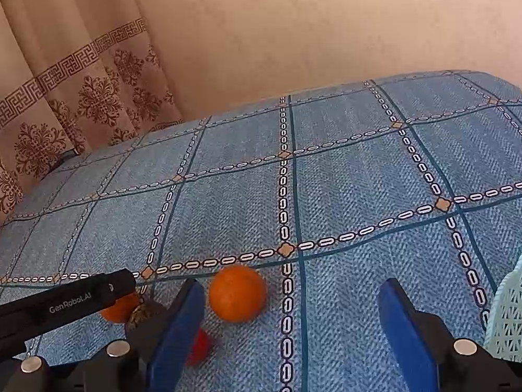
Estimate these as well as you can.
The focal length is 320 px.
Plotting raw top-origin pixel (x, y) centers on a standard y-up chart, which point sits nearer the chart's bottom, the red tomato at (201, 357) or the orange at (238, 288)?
the orange
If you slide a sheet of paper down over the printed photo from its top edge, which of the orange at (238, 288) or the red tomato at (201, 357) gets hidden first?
the orange
